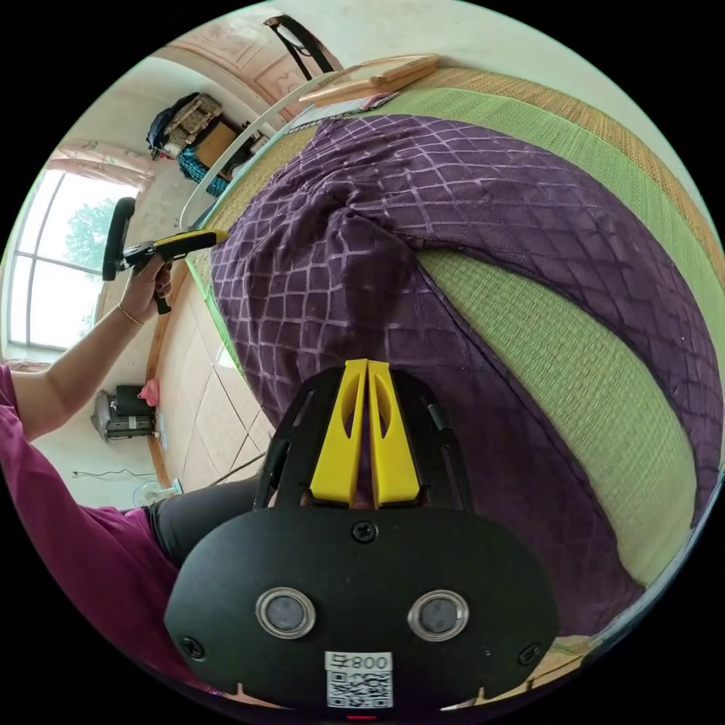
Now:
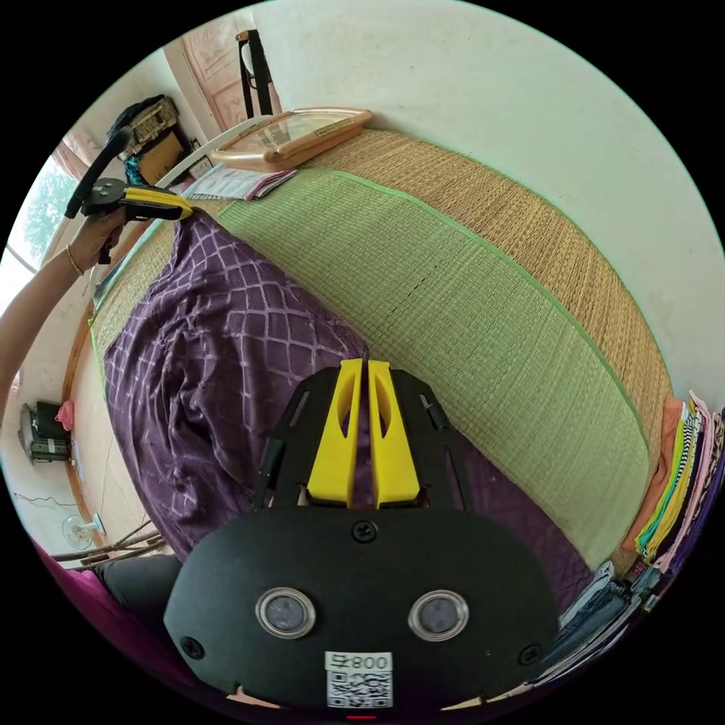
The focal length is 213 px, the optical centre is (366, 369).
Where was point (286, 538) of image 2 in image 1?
on the gripper
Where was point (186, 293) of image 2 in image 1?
[334, 153]
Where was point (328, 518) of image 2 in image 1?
on the gripper
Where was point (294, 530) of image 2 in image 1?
on the gripper
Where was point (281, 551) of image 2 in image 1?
on the gripper
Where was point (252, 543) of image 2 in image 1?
on the gripper
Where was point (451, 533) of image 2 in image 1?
on the gripper
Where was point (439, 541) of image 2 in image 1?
on the gripper
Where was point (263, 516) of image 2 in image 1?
on the gripper
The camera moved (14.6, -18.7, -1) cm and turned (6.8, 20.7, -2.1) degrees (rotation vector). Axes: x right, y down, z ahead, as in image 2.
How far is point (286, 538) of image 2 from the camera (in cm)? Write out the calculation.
Same point in image 1: it moves with the camera, so can't triangulate
Depth by eye ≈ 4.2 cm
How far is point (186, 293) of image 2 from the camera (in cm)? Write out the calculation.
Same point in image 1: (334, 153)
Lens distortion: too large to triangulate
Depth by eye ≈ 23.4 cm
